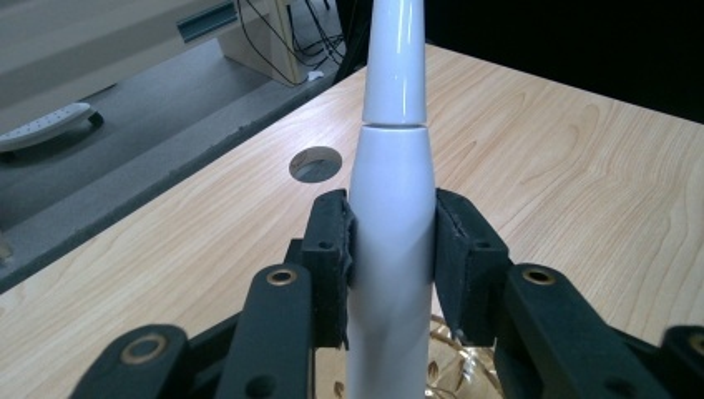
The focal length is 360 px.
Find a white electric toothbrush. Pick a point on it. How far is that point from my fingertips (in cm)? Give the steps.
Where the fingertips would meet: pixel (383, 223), depth ≈ 11.4 cm
White electric toothbrush: pixel (392, 187), depth ≈ 9.0 cm
Ahead = object depth - fingertip depth = 9.0 - 11.4 = -2.4 cm
Right of the fingertips ≈ 0.0 cm
Down from the fingertips ≈ -1.1 cm
Distance = √(ahead² + right² + down²) = √((-2.4)² + 0.0² + (-1.1)²) = 2.6 cm
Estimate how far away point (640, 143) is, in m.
0.306
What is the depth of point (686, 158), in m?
0.290
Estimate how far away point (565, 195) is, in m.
0.278
